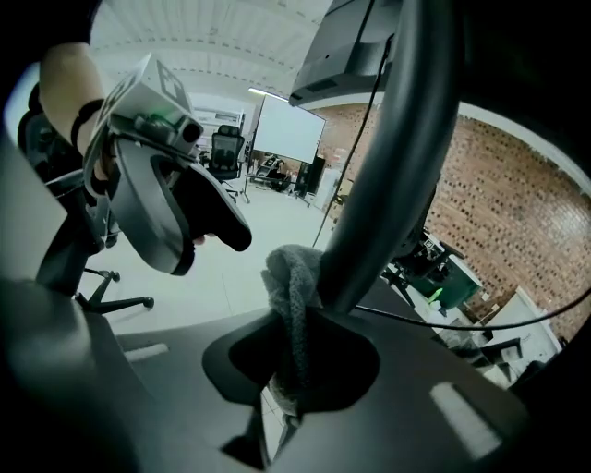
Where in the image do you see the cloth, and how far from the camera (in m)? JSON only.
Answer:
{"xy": [294, 276], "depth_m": 0.098}

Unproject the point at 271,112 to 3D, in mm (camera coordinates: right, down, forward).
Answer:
(-394, -1938, 1725)

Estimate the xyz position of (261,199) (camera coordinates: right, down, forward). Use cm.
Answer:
(-65.5, -71.4, 254.9)

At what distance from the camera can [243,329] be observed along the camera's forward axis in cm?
6.4

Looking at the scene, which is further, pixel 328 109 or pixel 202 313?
pixel 328 109

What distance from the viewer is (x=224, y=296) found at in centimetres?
76.5

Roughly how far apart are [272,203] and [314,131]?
5.103 feet

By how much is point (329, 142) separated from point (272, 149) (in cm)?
160.0

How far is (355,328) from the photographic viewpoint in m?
0.06

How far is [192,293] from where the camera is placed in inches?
27.21

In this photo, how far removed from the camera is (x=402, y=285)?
3.697 feet

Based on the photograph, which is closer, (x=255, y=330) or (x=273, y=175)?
(x=255, y=330)

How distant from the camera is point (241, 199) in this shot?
7.506 feet

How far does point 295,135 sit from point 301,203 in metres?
1.35

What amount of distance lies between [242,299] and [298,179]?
3.08 meters

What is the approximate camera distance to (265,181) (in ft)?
11.79

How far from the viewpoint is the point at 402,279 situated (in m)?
1.20

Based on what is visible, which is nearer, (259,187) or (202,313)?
(202,313)
